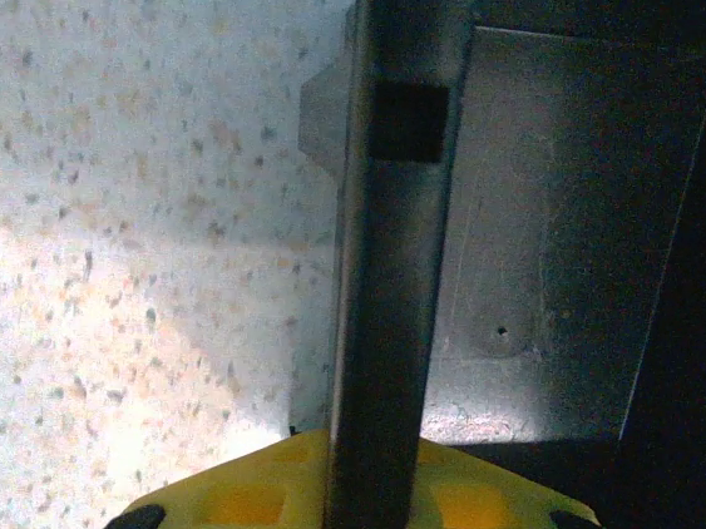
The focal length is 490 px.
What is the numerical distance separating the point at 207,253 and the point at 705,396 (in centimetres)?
13.0

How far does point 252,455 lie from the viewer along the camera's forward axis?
77 mm

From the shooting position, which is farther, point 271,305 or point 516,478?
point 271,305

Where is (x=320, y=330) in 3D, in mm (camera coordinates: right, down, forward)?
(-9, 18, 135)

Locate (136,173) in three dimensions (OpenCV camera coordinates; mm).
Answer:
(-51, -22, 115)

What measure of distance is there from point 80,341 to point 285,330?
2.08 inches

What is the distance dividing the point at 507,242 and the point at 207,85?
0.271ft

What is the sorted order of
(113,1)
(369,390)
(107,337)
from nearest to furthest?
(369,390)
(113,1)
(107,337)

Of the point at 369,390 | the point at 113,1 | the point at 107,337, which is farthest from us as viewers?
the point at 107,337

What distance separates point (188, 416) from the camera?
0.445ft

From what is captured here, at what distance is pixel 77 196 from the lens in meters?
0.114

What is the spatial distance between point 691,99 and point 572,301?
0.058m

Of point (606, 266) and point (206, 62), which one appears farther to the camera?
point (606, 266)

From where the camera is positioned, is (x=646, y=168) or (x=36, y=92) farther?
(x=646, y=168)

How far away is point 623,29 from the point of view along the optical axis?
117 mm

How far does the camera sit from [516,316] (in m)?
0.133

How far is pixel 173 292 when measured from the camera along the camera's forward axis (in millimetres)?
125

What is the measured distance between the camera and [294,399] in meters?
0.140

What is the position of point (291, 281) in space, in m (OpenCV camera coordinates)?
(-0.016, 0.005, 0.129)

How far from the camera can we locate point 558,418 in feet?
0.471

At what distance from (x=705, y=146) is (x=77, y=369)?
0.568 feet

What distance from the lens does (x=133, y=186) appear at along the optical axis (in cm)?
11.6
